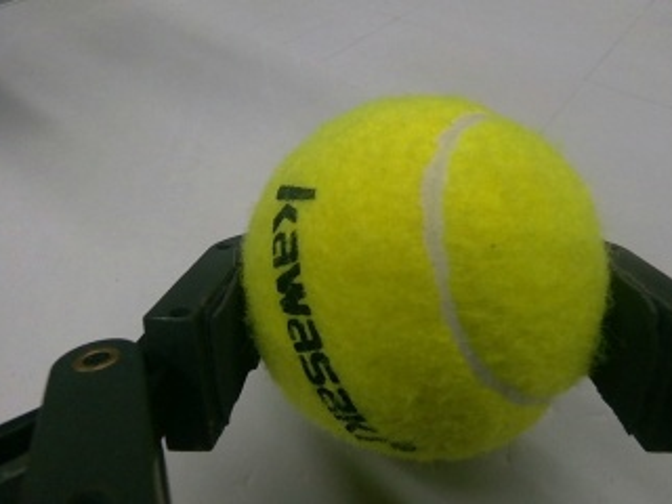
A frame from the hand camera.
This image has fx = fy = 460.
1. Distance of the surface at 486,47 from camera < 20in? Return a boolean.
true
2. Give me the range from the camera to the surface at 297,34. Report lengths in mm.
approx. 267mm
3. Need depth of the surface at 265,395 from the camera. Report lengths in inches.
approx. 4.8in
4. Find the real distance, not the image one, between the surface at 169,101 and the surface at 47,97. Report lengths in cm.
approx. 5.8cm
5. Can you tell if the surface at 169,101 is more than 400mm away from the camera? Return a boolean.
false
